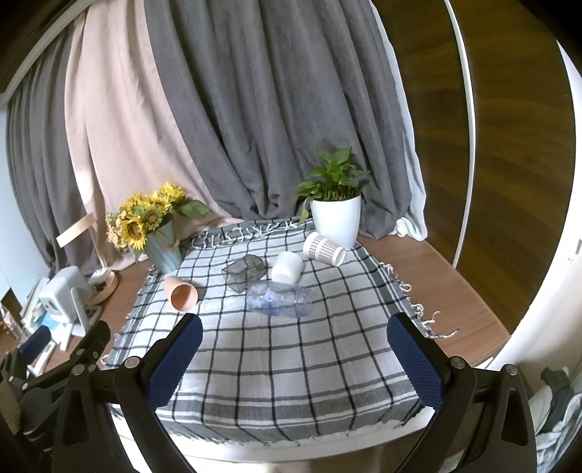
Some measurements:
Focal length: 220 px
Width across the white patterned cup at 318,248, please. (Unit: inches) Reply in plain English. I'd say 2.3 in.
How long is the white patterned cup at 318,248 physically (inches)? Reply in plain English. Roughly 4.2 in at its longest.
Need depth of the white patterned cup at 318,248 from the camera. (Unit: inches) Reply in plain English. Its depth is about 22.0 in.
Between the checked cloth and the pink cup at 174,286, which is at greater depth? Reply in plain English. The pink cup, I'd say.
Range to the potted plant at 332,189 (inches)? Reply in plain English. The depth is 22.3 in.
